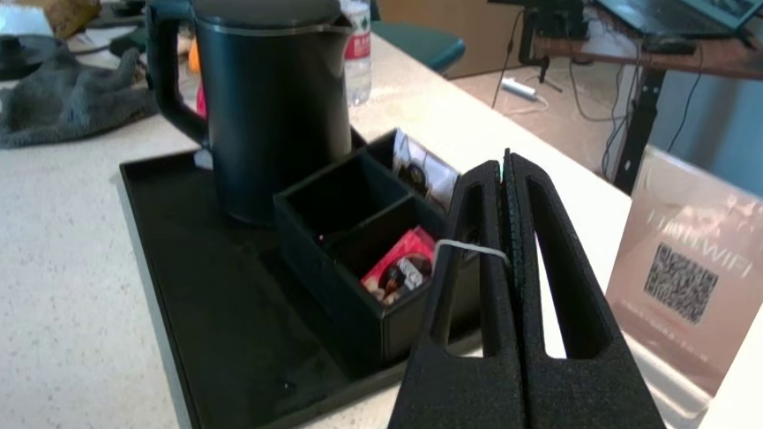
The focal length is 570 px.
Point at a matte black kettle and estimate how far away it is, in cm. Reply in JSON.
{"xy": [272, 27], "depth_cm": 43.8}
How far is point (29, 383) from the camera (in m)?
0.368
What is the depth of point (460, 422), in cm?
7.1
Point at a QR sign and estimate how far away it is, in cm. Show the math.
Location: (679, 282)
Opposite edges: (651, 267), (708, 301)
Apparent span = √((708 − 651)² + (301 − 267)²) = 66 px
Physical span ≈ 4.2 cm
Depth = focal length × physical span / apparent span = 570 × 4.2 / 66 = 36.3 cm
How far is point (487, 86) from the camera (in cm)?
274.4
